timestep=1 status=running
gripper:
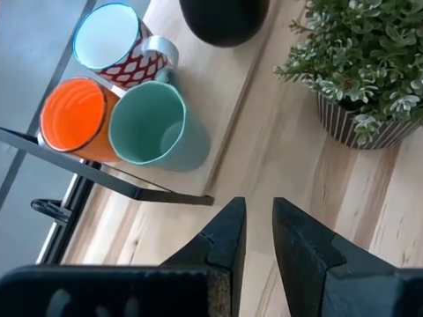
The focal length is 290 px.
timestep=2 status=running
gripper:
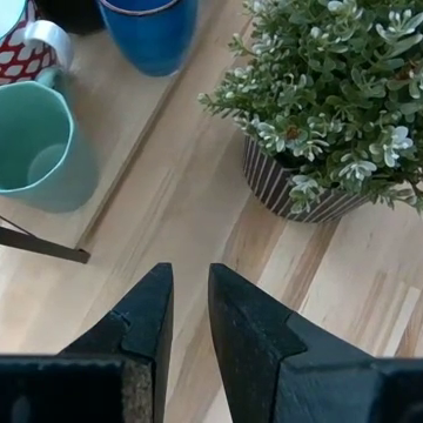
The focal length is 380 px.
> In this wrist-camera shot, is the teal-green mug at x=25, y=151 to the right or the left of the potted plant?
left
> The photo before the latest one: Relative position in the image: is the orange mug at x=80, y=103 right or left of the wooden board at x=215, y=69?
left
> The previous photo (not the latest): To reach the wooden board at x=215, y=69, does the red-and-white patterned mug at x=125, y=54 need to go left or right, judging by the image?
right
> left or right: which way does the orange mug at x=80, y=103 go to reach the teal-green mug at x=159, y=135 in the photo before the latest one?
right
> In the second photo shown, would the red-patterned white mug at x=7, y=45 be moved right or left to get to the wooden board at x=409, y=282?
right
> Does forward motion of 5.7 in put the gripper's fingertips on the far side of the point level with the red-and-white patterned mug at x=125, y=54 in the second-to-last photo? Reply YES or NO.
NO
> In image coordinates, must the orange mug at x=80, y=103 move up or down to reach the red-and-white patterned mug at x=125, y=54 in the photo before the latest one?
up
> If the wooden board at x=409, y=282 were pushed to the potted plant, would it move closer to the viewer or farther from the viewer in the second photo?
closer
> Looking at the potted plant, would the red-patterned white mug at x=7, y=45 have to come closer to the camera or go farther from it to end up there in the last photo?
closer
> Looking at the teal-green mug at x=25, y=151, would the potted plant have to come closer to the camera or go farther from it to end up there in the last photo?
farther
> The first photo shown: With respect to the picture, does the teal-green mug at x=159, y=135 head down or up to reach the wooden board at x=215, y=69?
up
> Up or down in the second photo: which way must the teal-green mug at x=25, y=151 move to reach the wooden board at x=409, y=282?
down
